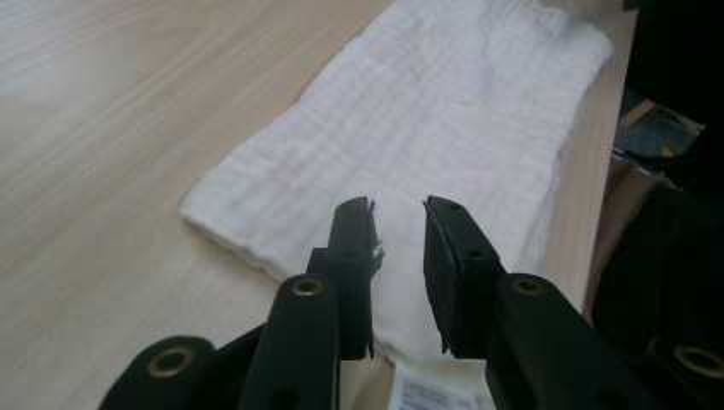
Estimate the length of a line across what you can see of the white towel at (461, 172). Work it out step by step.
Real size ~ 14.2 cm
Opposite edges: (318, 75), (547, 230)
Apparent size = sqrt((547 - 318)**2 + (230 - 75)**2) = 277 px
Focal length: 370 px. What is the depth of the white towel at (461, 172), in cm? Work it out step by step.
Distance = focal length * real size / apparent size = 370 * 14.2 / 277 = 19.0 cm
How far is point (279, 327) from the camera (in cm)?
5.9
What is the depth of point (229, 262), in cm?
14.1
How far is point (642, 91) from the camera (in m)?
1.26
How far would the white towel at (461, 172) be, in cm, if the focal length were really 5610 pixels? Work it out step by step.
Distance = focal length * real size / apparent size = 5610 * 14.2 / 277 = 287.6 cm
